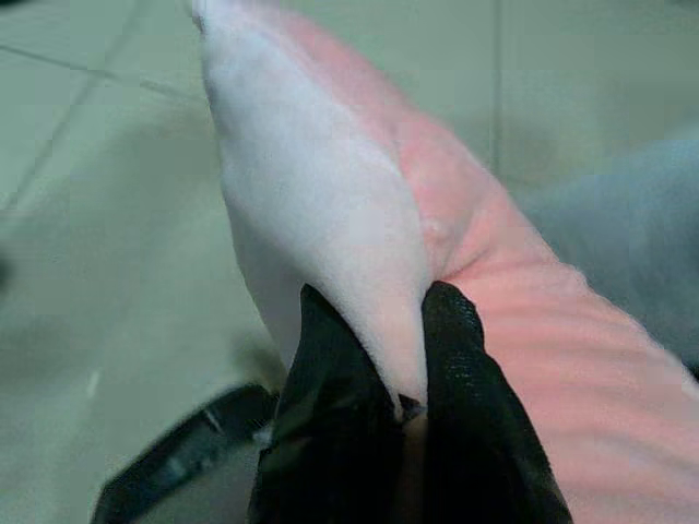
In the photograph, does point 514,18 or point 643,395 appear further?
point 514,18

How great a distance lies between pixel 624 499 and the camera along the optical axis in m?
0.099

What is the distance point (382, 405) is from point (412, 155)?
70 mm

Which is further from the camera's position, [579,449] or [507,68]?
[507,68]

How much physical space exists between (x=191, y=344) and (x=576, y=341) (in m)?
0.415

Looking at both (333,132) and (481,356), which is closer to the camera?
(481,356)

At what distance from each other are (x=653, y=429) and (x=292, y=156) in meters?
0.100

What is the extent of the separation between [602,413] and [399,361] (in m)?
0.058

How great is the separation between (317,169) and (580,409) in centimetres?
7.6

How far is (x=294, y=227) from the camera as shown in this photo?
0.296 feet

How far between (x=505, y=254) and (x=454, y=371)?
0.070m

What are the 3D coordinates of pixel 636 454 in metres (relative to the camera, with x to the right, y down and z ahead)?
(0.057, 0.039, 0.088)

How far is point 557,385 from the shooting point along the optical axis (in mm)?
97

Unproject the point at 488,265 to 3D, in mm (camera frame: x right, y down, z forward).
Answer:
(37, 2, 119)

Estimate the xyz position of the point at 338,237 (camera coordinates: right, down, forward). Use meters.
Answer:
(-0.002, -0.004, 0.079)

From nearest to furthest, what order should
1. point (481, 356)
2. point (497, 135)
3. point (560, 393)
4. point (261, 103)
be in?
1. point (481, 356)
2. point (560, 393)
3. point (261, 103)
4. point (497, 135)

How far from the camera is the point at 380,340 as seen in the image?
6.6cm

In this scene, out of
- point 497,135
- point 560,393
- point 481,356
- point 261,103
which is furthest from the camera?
point 497,135

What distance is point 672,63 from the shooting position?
0.826 m

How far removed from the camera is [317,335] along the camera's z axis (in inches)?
2.66

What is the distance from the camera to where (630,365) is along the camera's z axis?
113 millimetres

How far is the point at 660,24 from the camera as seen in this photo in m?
0.874

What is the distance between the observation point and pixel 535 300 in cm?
12.2
